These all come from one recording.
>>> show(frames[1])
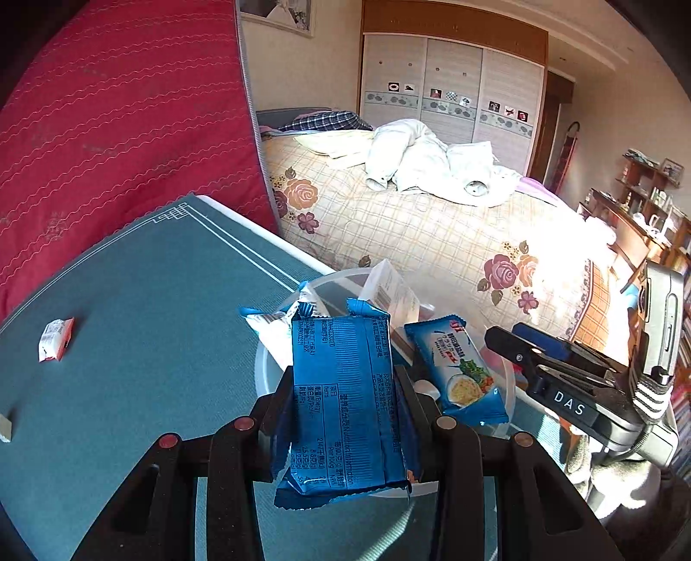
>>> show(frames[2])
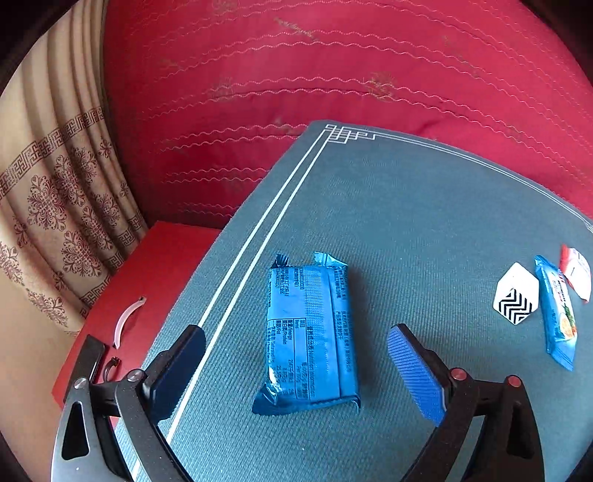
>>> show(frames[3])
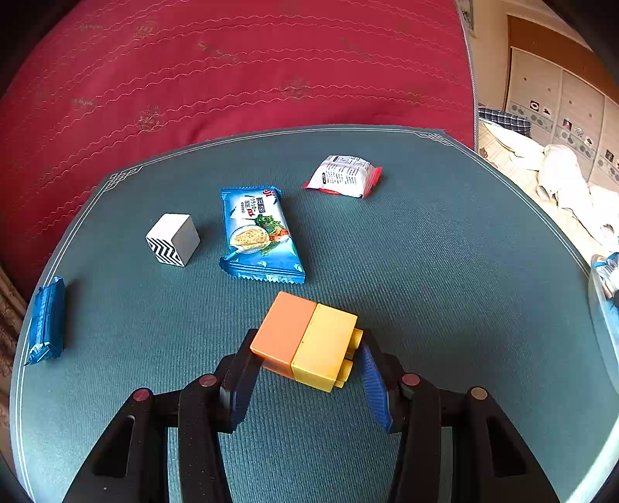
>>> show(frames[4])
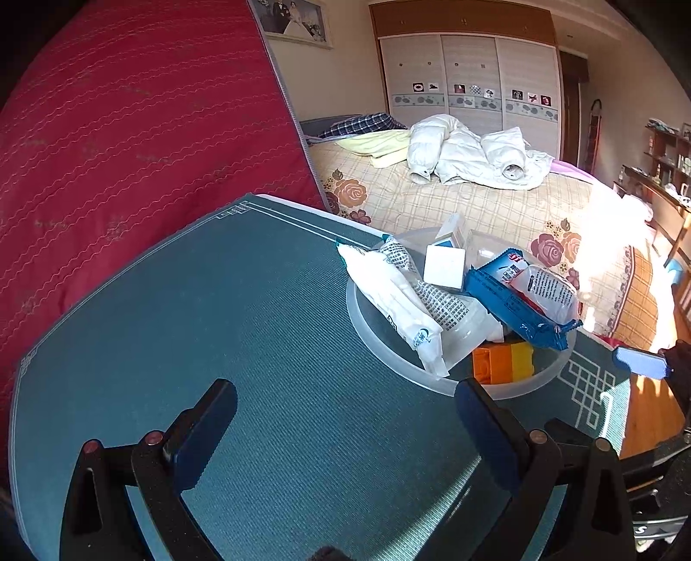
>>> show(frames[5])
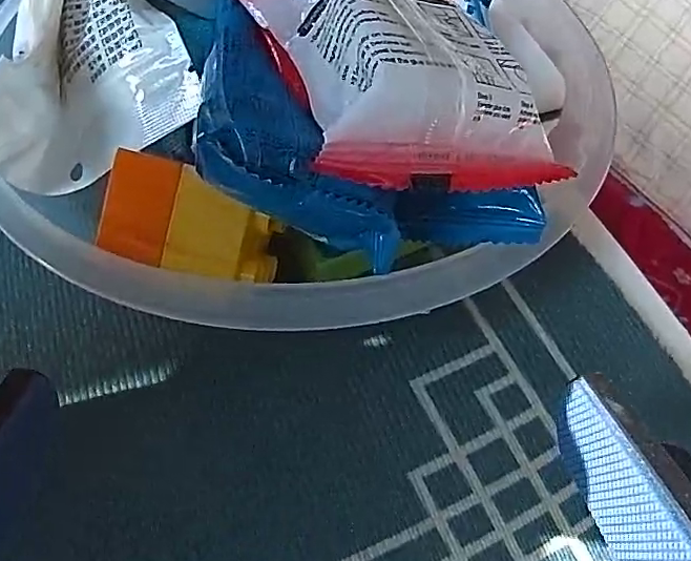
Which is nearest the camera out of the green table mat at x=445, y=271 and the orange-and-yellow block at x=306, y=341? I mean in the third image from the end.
the orange-and-yellow block
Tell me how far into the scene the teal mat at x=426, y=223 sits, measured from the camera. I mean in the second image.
18.9 cm
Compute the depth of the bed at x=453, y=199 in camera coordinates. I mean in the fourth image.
87.3 cm
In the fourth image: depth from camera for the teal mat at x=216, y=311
29.5 cm
